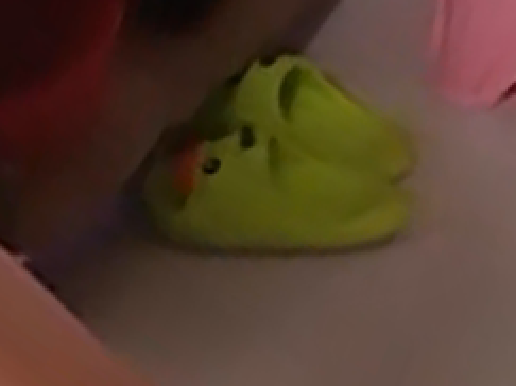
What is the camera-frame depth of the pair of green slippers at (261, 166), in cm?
139.6
